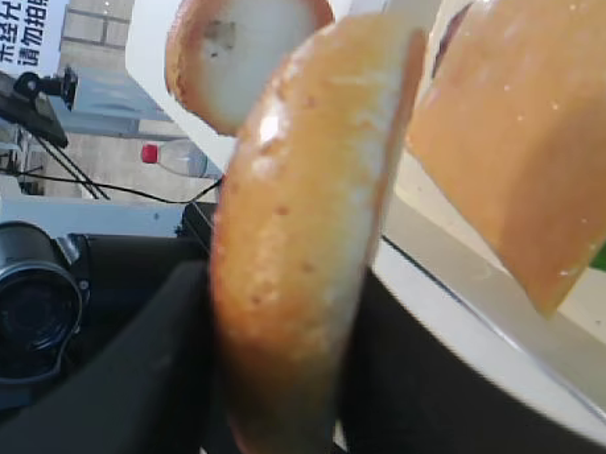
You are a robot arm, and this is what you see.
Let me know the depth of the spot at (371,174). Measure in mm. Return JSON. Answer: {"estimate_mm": 95}
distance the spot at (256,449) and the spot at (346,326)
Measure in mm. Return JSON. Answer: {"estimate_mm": 29}
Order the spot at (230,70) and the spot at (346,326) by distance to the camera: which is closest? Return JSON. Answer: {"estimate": "spot at (346,326)"}
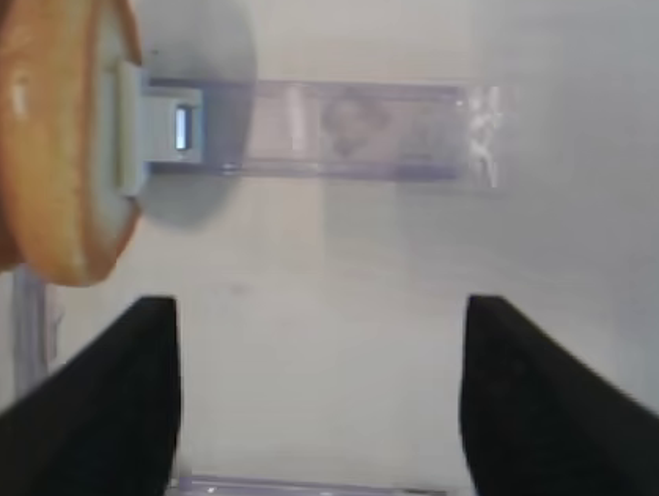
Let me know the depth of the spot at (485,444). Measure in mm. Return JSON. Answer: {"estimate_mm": 110}
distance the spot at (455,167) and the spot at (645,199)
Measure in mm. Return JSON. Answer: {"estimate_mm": 64}
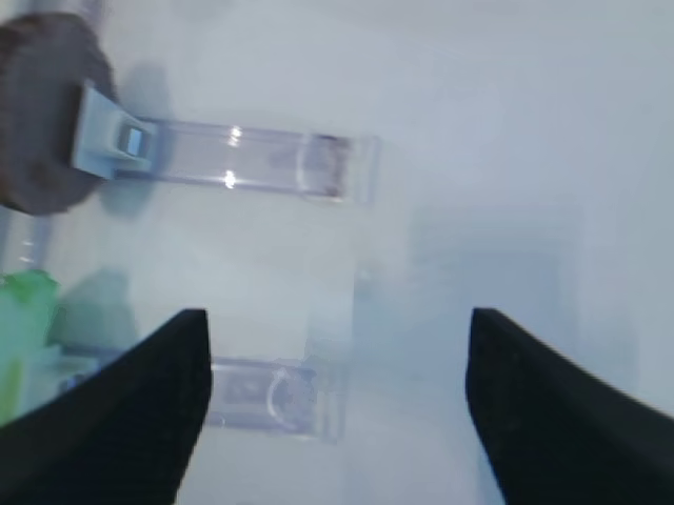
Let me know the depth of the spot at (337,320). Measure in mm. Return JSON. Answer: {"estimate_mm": 267}
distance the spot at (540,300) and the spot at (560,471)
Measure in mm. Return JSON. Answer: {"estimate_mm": 201}
